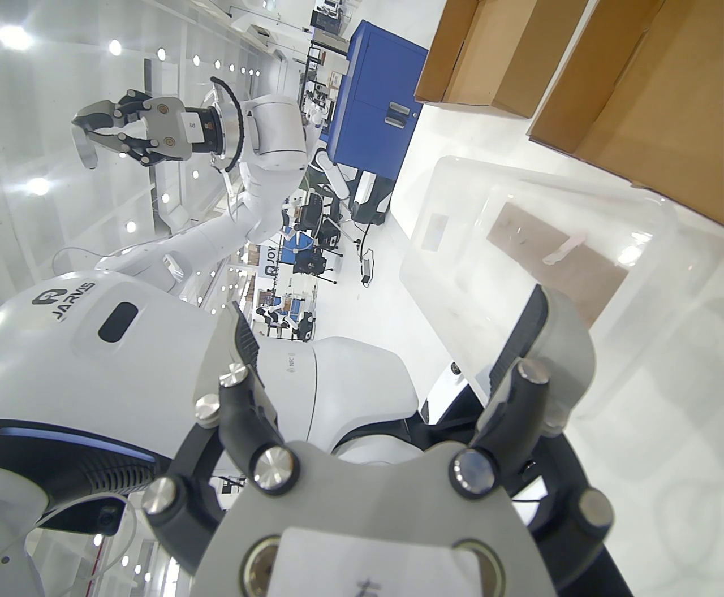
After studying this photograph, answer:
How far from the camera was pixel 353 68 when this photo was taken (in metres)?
1.236

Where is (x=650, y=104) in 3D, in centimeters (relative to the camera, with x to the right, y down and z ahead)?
(24.8, -16.1, 22.7)

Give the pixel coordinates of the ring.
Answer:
(85, 150)

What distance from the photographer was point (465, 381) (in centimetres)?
87.5

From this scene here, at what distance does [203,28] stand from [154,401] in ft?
22.354

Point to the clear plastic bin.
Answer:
(567, 225)

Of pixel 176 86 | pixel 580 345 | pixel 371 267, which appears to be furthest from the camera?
pixel 176 86

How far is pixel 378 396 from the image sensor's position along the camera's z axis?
450 mm

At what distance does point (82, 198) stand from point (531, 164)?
484.3 cm

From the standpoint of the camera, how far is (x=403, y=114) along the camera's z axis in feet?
4.481

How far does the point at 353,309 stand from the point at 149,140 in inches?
114.38

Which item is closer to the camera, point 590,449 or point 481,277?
point 590,449

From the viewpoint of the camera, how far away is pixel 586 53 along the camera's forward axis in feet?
0.776

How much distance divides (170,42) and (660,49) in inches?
240.46

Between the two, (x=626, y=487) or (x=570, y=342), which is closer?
(x=570, y=342)

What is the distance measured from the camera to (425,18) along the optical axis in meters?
2.502

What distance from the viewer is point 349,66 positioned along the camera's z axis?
1324mm

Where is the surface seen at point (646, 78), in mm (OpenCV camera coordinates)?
(251, -189, 230)

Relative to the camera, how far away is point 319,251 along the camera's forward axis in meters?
3.621
